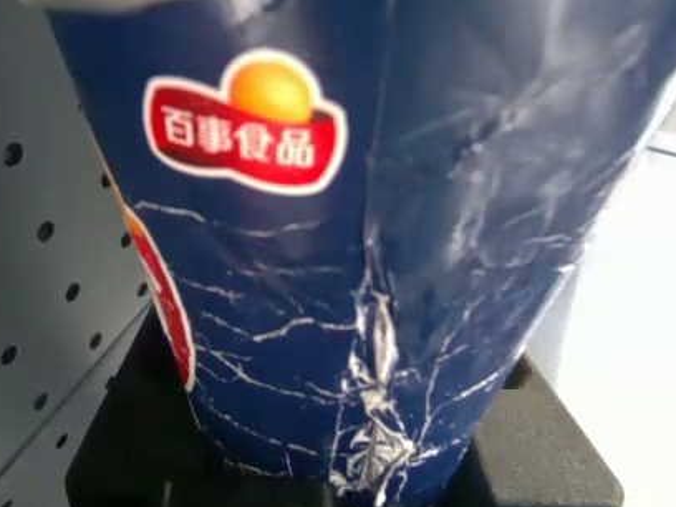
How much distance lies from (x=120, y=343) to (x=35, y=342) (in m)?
0.043

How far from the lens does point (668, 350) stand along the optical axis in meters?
0.288

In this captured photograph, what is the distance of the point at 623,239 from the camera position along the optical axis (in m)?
0.350

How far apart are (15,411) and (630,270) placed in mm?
314

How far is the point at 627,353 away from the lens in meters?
0.284

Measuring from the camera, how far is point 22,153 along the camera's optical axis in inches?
4.79

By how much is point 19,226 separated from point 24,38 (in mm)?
44

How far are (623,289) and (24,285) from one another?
0.298 m

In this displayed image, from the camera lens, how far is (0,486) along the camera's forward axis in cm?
14.8

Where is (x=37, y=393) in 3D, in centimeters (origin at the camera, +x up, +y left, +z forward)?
(-4.1, 8.8, 15.0)

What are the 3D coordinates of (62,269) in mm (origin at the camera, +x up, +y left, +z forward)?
(-5, 77, 144)

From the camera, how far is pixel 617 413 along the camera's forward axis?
257 mm

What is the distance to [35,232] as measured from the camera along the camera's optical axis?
13.2cm

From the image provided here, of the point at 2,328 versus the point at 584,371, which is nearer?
the point at 2,328

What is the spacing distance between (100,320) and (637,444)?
0.731ft

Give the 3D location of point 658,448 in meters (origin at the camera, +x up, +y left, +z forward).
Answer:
(-0.081, -0.132, 0.247)

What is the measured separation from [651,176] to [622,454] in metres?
0.234

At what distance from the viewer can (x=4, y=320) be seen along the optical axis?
0.130 m

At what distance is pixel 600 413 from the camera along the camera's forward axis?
0.841 ft
